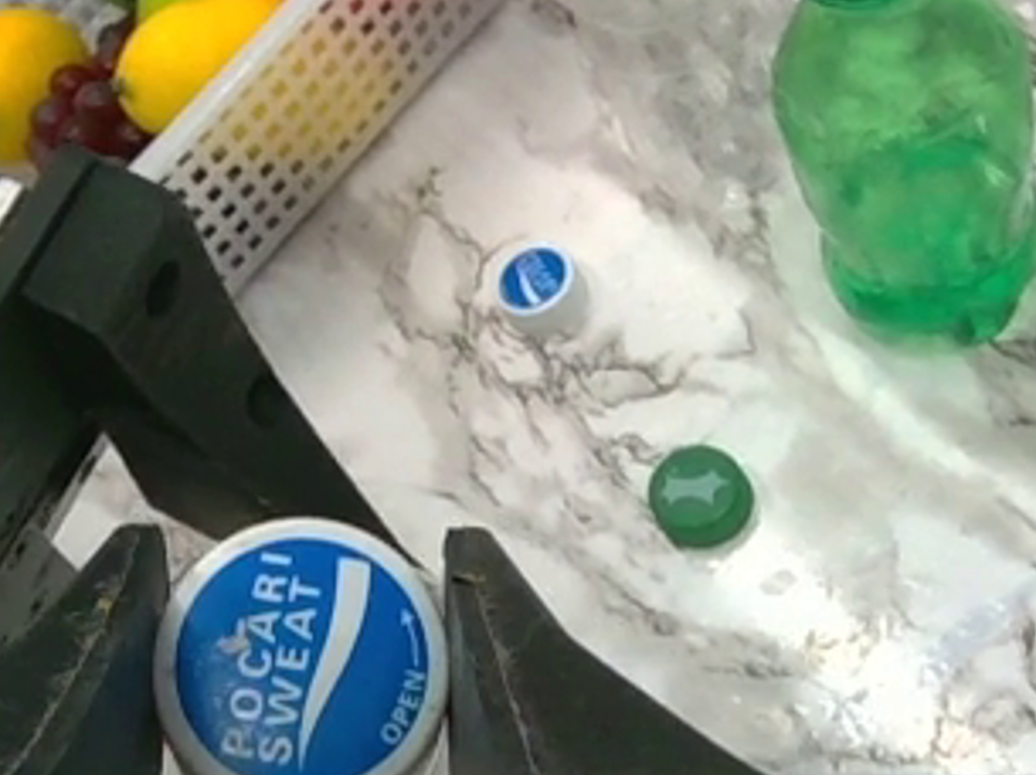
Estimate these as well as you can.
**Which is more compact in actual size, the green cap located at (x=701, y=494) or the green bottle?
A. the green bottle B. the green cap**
B.

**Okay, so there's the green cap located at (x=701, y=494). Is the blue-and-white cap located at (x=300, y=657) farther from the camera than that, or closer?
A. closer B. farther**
A.

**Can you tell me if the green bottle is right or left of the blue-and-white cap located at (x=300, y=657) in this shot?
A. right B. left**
A.

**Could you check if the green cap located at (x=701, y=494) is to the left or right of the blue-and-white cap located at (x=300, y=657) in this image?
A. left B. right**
B.

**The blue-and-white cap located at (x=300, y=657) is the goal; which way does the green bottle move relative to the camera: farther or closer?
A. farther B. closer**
B.

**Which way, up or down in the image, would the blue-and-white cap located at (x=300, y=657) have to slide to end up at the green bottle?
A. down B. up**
B.

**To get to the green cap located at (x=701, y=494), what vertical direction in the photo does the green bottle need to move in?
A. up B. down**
B.

